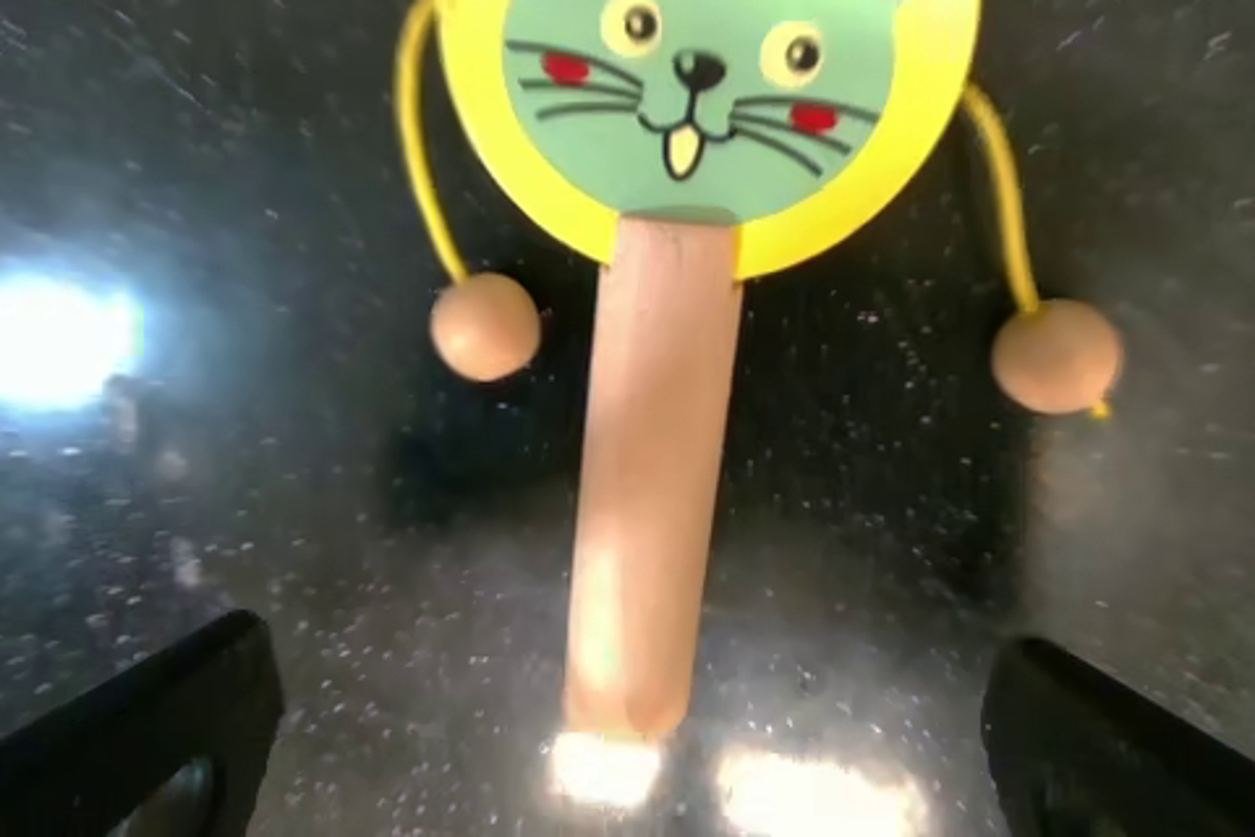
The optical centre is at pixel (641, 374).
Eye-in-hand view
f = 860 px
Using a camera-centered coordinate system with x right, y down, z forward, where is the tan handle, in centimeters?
(0.2, -0.6, 7.7)
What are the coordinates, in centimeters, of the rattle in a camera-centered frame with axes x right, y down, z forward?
(0.5, -2.7, 7.1)
